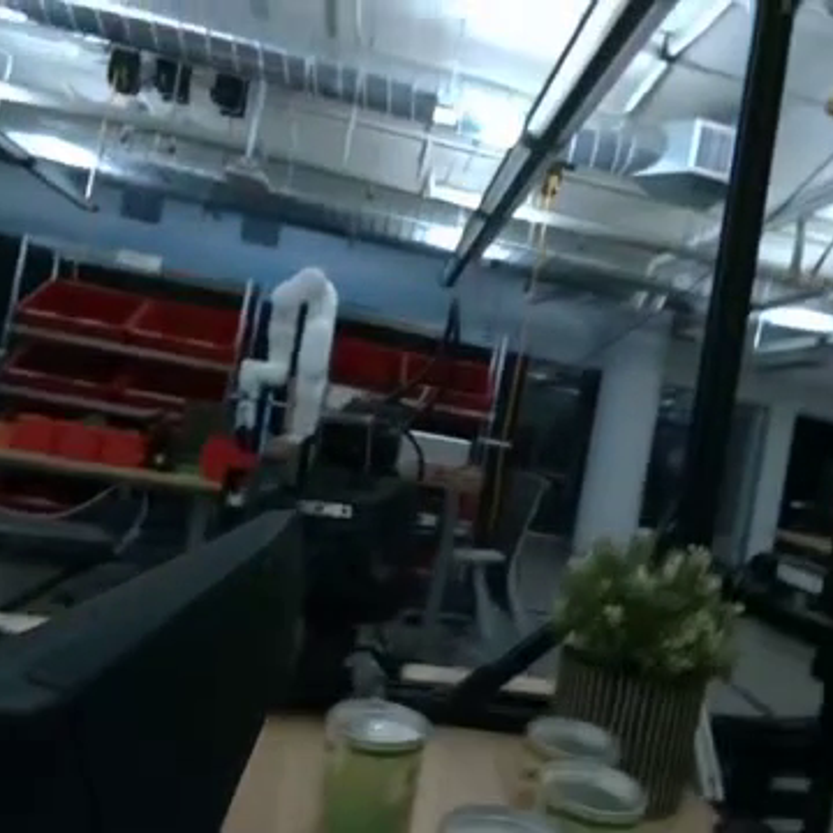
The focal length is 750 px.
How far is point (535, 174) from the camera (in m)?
3.388
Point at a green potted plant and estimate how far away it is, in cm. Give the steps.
Location: (644, 614)
Edge pixels: (564, 641), (705, 693)
Apparent span = sqrt((705 - 564)^2 + (693 - 641)^2) = 150 px
Real span ≈ 13.0 cm
Distance = focal length * real span / apparent span = 750 * 13.0 / 150 = 65.0 cm
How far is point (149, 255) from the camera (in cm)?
417.0
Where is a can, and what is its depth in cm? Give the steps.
Location: (378, 732)
Edge pixels: (326, 765), (416, 771)
Apparent span = sqrt((416 - 326)^2 + (771 - 765)^2) = 90 px
Real span ≈ 5.6 cm
Distance = focal length * real span / apparent span = 750 * 5.6 / 90 = 46.7 cm
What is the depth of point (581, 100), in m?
2.773
